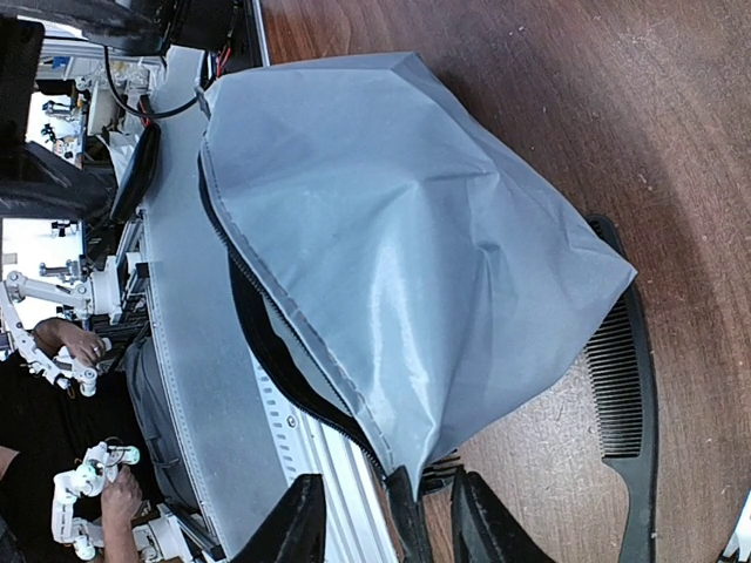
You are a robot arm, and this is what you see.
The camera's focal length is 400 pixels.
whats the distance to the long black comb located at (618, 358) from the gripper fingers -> 110 mm.
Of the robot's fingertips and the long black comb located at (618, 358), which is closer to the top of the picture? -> The long black comb located at (618, 358).
